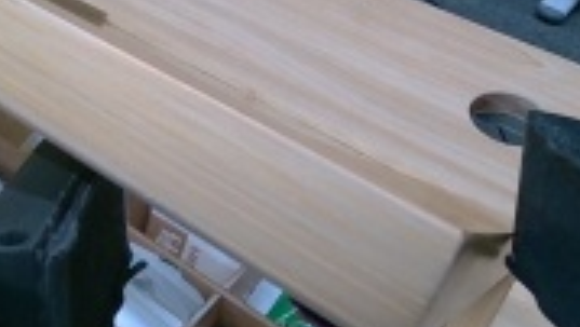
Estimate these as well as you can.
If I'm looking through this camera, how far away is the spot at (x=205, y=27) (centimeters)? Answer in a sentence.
Relative to the camera, the spot at (x=205, y=27) sits at a depth of 48.3 centimeters.
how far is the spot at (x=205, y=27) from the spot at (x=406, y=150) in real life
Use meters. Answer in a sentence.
Measured point to point, the spot at (x=406, y=150) and the spot at (x=205, y=27) are 0.167 meters apart.
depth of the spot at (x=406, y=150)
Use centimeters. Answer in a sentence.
From the lens, the spot at (x=406, y=150) is about 41.5 centimeters away.
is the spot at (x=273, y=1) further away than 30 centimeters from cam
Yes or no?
Yes
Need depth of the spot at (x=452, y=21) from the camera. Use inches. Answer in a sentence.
The spot at (x=452, y=21) has a depth from the camera of 20.2 inches.
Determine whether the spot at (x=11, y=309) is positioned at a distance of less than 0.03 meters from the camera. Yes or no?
No
